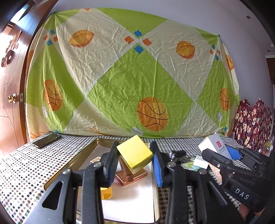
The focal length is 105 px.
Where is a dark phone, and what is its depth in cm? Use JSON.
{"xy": [46, 140], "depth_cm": 34.1}
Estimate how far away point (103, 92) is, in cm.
43.7
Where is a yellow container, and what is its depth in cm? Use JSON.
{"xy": [106, 193], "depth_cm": 16.0}
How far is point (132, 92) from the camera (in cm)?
45.1
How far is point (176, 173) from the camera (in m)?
0.07
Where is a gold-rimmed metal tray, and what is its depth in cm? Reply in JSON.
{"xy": [80, 155], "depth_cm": 25.2}
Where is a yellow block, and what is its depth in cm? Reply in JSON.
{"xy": [135, 153], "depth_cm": 9.3}
